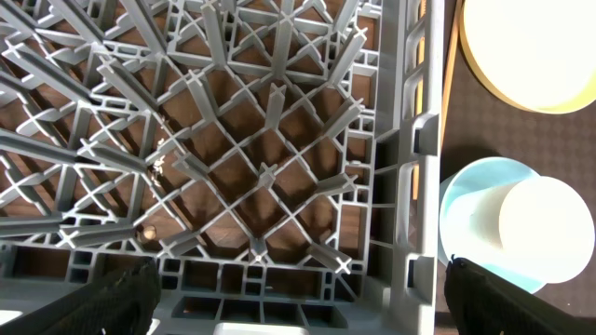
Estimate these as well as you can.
Operator: Forward distance along the approach axis, fingertips to the white cup?
Robot: About 101 mm
Operator: Identify whether the white cup is left or right of the gripper in the image.
Robot: Right
